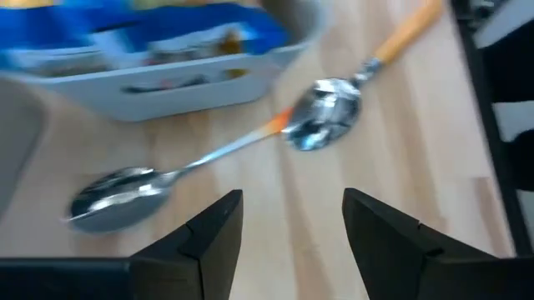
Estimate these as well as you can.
What is the Euclidean distance from the gripper fingertips to the wooden handle seen at <427, 15>? Answer in cm. Roughly is fine. 23cm
What is the Euclidean distance from the gripper fingertips to the all-metal spoon seen at <125, 197>? Answer in cm. Roughly is fine. 10cm
